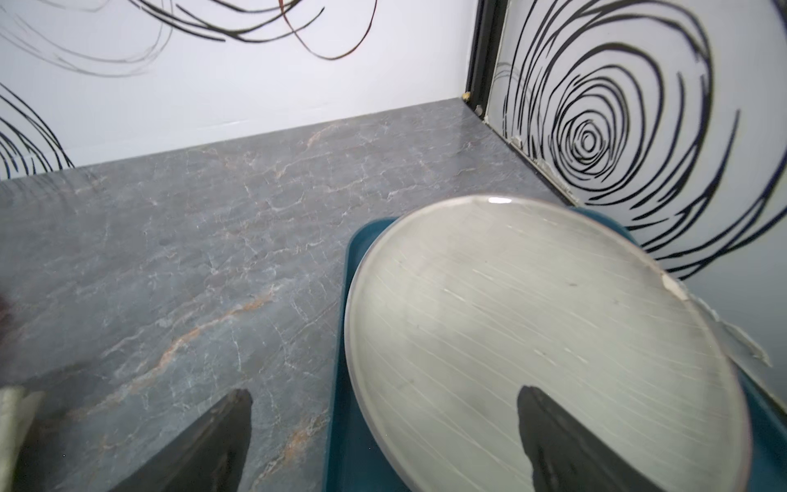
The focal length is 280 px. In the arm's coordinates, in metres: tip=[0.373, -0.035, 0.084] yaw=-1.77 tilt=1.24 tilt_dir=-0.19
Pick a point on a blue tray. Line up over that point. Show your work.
Blue tray: pixel (356, 468)
Going straight down, the gripper lands at: (391, 438)
Offset right in the image ~ -0.019 m
Offset up in the image ~ -0.008 m
Image right, in the arm's axes = (cos(yaw), sin(yaw)) = (cos(-1.77), sin(-1.77)) = (-0.198, -0.980)
Image up, in the arm's axes = (-sin(yaw), cos(yaw)) = (0.980, -0.198)
Move = offset right * image right + offset up * image up = -0.019 * (-0.198, -0.980) + (-0.008) * (0.980, -0.198) = (-0.004, 0.020) m
Target = tip + move = (0.373, -0.035) + (-0.004, 0.020) = (0.369, -0.015) m
Distance to move = sqrt((-0.004)**2 + 0.020**2) = 0.02040 m
Lined up before moving (within 0.02 m)? 0.02040 >= 0.02, so no
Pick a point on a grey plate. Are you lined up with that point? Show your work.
Grey plate: pixel (501, 294)
Going straight down, the gripper lands at: (391, 438)
Offset right in the image ~ 0.076 m
Offset up in the image ~ 0.082 m
Image right, in the arm's axes = (cos(yaw), sin(yaw)) = (cos(-1.77), sin(-1.77)) = (-0.198, -0.980)
Image up, in the arm's axes = (-sin(yaw), cos(yaw)) = (0.980, -0.198)
Move = offset right * image right + offset up * image up = 0.076 * (-0.198, -0.980) + 0.082 * (0.980, -0.198) = (0.065, -0.091) m
Target = tip + move = (0.373, -0.035) + (0.065, -0.091) = (0.438, -0.126) m
Distance to move = sqrt(0.065**2 + (-0.091)**2) = 0.112 m
Lined up (within 0.02 m)? 0.112 >= 0.02, so no
